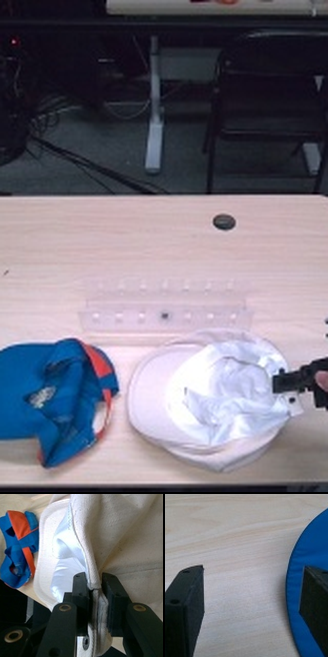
Depth estimate for the spot at pixel (326, 526), please. Measure in centimeters. Write numbers in words.
Answer:
fifteen centimetres
How far off is the spot at pixel (197, 615) from whoever took this picture? Measure in centimeters. Write numbers in words.
Answer:
nine centimetres
Can you tell if the spot at pixel (295, 556) is closer to the camera than the spot at pixel (185, 582)? (yes/no)
Answer:
no
What's the camera's distance to the spot at pixel (320, 618)? Measure in centimeters. Write numbers in words.
Answer:
nine centimetres
Let me know the depth of the spot at pixel (276, 498). Measure in centimeters. Write numbers in words.
Answer:
twenty-two centimetres
Looking at this photo, what's the depth of the spot at pixel (190, 601)? Measure in centimeters. Write numbers in words.
Answer:
eight centimetres
